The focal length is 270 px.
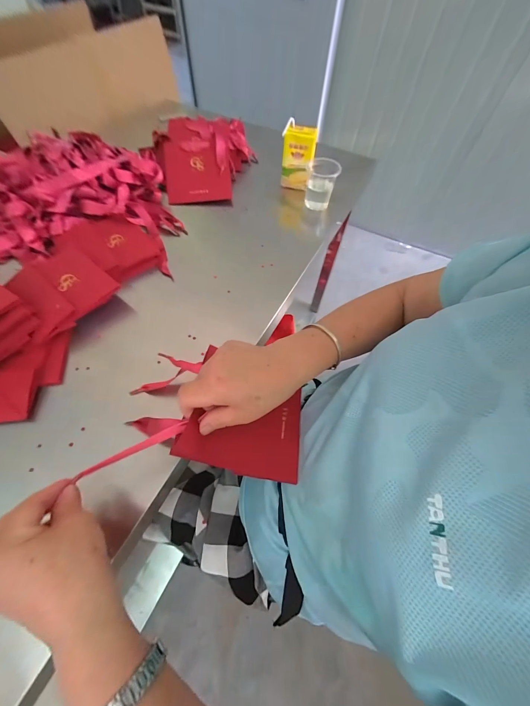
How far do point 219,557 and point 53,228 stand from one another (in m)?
0.623

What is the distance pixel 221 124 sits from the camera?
2.247 feet

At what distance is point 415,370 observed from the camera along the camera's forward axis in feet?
0.698

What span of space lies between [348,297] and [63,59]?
1.426 metres

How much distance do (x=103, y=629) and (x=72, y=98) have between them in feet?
4.196

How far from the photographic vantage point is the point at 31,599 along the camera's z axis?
176mm

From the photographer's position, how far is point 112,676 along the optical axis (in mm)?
162

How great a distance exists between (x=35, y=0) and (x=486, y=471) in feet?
5.371

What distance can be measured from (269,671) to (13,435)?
102.1cm

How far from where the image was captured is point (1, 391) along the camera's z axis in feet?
1.140

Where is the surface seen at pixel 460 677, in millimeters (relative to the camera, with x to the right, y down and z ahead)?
(92, 153, 127)

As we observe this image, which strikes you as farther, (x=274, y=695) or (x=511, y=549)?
(x=274, y=695)

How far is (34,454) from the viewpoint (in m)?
0.331

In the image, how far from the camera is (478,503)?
14.8cm

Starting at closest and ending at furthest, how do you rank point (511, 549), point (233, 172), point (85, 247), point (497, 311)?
1. point (511, 549)
2. point (497, 311)
3. point (85, 247)
4. point (233, 172)

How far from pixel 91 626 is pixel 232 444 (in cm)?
16.6

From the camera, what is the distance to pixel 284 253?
2.167 feet

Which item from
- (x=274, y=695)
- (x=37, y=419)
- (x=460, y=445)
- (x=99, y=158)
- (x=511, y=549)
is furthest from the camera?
(x=274, y=695)

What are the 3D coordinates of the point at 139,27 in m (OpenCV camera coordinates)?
(-0.344, -0.891, 0.740)

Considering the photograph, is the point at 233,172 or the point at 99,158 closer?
the point at 99,158

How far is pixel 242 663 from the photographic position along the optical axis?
2.659 ft

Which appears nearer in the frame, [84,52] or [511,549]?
[511,549]

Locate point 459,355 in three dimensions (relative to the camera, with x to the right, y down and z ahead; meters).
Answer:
(0.140, 0.002, 0.195)
